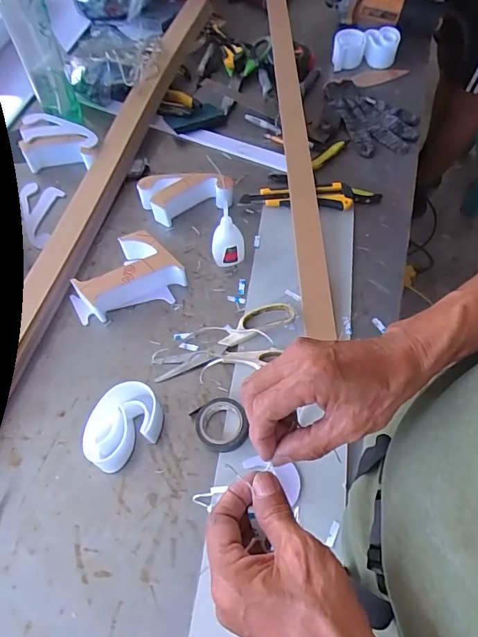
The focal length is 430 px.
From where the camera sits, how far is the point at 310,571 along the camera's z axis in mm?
245

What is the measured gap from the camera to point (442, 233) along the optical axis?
1.561 metres

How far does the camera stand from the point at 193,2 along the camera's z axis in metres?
0.858

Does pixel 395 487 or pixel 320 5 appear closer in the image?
pixel 395 487

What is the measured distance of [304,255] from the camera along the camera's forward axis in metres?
0.613

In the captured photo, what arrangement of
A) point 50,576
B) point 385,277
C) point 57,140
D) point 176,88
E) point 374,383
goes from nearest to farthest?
point 374,383
point 50,576
point 385,277
point 57,140
point 176,88

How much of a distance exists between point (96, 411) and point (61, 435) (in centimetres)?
7.2

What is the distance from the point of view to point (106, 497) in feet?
1.516

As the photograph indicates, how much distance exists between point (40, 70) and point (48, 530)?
649 millimetres

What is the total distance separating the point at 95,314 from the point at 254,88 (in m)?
0.524

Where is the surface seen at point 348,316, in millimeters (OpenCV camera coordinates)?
(142, -3, 563)

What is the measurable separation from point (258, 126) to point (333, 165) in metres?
0.152

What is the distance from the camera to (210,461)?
0.475 meters

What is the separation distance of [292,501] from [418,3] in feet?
3.320

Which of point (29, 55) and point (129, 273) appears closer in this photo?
point (129, 273)

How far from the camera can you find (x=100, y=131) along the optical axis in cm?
85.0

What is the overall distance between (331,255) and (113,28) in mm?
711

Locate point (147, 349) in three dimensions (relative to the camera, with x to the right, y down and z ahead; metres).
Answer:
(-0.116, 0.039, 0.549)

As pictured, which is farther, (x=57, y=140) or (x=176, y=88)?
(x=176, y=88)

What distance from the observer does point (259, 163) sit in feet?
2.355

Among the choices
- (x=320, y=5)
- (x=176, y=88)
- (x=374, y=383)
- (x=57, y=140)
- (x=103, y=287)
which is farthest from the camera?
(x=320, y=5)

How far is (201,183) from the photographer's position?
0.648 meters

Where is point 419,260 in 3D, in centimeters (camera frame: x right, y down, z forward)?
(62.9, -20.2, 151.1)
